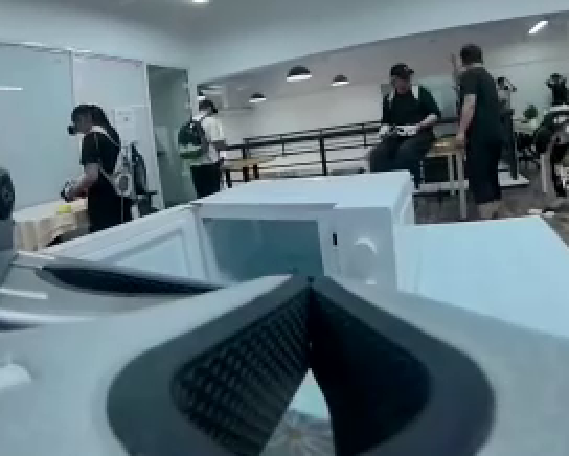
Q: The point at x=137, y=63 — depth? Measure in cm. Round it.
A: 362 cm
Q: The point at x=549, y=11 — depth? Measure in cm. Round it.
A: 237 cm
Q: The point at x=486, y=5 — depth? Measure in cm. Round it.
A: 266 cm
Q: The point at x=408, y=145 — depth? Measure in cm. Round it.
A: 265 cm
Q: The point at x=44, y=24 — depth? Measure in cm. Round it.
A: 249 cm
